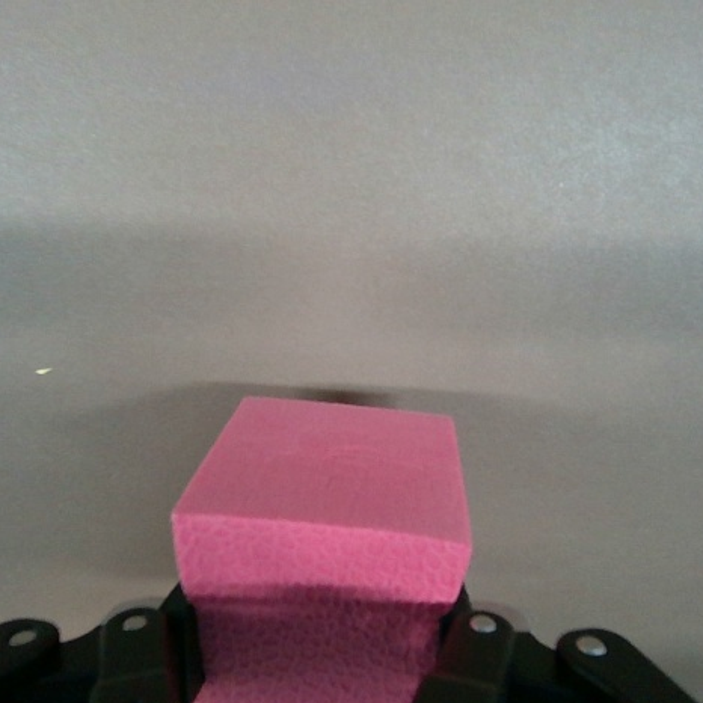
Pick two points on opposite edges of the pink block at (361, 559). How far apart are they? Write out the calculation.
Real size: about 5.8 cm
Edge pixels: (177, 561), (468, 559)
Apparent size = sqrt((468 - 177)^2 + (561 - 559)^2) = 291 px
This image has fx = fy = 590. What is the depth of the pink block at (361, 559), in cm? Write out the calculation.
Depth = focal length * real size / apparent size = 590 * 5.8 / 291 = 11.8 cm
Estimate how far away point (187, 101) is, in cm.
17.5
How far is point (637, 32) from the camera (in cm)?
17.8
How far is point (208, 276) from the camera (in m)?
0.188
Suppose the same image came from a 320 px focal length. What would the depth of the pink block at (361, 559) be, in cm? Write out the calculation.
Depth = focal length * real size / apparent size = 320 * 5.8 / 291 = 6.4 cm
